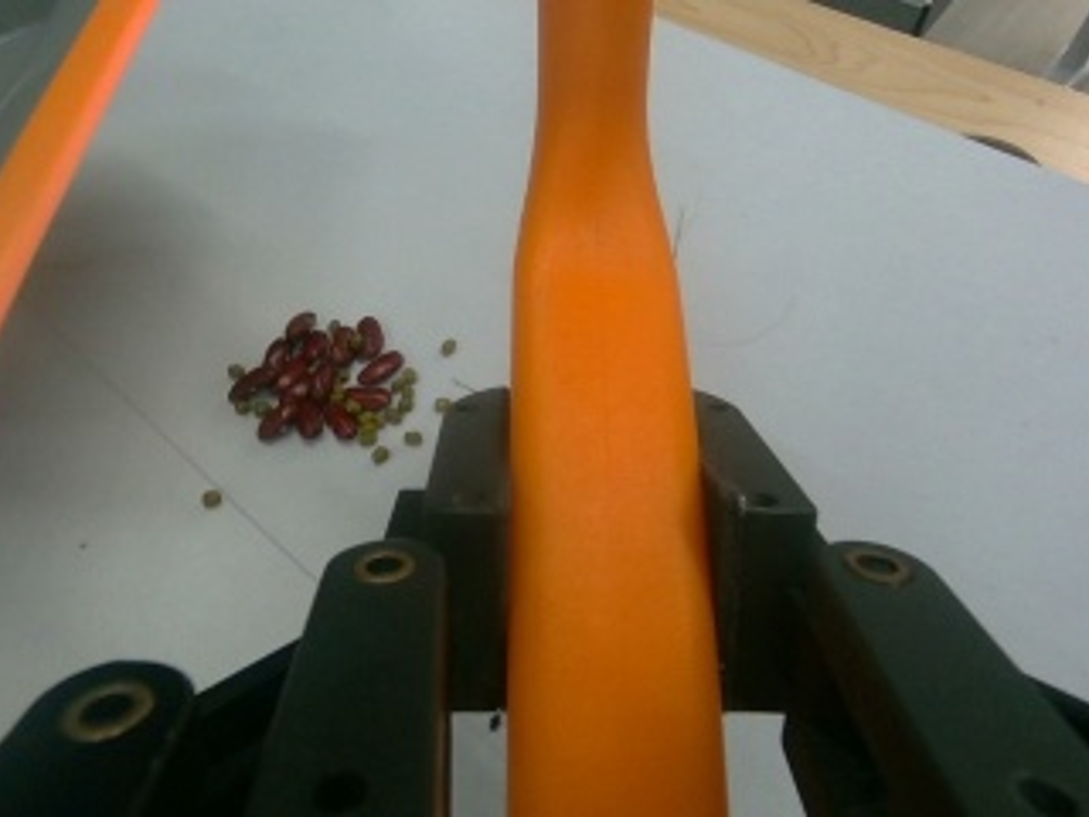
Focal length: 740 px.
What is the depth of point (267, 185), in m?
0.296
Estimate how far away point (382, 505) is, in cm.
21.4
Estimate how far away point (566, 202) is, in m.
0.115
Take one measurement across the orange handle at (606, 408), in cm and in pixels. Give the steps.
Physical size ≈ 2.2 cm
Edges: (515, 408), (692, 408)
Apparent size = 692 − 515 = 177 px
